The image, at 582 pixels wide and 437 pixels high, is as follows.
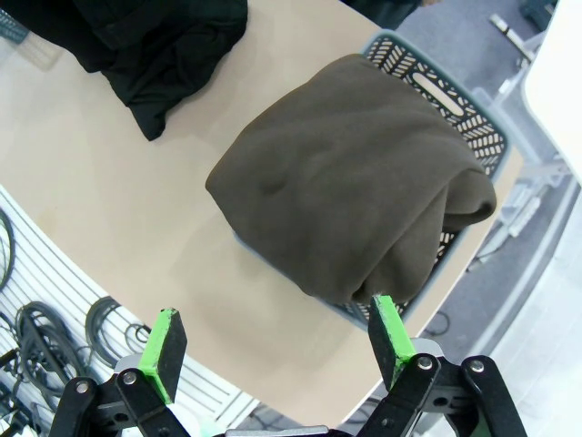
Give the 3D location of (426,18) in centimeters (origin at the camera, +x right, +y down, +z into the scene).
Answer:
(67.0, -103.6, 132.3)

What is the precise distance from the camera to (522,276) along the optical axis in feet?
4.622

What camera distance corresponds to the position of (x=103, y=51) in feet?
0.895

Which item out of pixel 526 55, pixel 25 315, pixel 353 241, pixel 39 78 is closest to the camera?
pixel 353 241

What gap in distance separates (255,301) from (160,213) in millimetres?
190

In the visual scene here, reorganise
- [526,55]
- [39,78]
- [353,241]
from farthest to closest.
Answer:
[526,55], [39,78], [353,241]

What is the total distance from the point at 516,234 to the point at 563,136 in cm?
102.8

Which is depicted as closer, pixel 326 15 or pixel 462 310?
pixel 326 15

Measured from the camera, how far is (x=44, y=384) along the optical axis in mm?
584

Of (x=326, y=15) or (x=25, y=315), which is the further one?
(x=25, y=315)

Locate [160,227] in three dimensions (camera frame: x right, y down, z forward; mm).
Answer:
(-191, 0, 459)

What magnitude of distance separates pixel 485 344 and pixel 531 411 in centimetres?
50.6

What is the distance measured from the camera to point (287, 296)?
473 millimetres

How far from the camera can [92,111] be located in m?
0.443

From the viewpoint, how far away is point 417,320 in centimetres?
48.2

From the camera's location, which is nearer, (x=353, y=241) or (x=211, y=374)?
(x=353, y=241)

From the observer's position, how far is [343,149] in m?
0.249

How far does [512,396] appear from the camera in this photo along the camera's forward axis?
1.081m

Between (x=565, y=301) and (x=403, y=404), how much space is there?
5.463 ft

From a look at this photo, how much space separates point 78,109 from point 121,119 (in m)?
0.091

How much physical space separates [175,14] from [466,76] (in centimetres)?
148.5

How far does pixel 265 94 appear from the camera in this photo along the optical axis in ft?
1.491

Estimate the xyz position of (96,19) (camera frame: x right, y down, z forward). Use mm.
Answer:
(-166, -177, 207)
